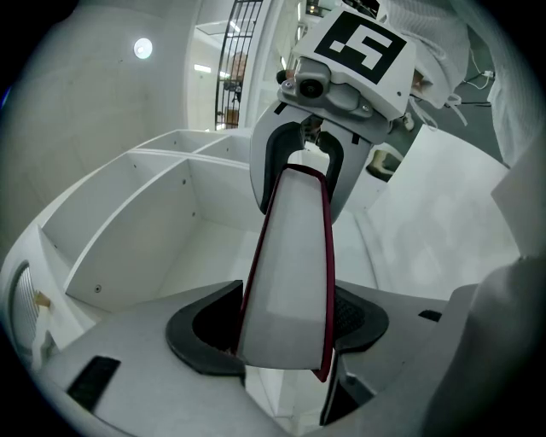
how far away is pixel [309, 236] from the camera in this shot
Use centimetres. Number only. 10.1
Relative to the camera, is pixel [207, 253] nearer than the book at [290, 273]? no
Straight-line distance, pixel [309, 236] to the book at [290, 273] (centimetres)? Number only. 3.3
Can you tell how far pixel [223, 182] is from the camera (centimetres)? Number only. 33.3
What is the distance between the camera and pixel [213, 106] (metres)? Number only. 3.139
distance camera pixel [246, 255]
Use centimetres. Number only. 39.5
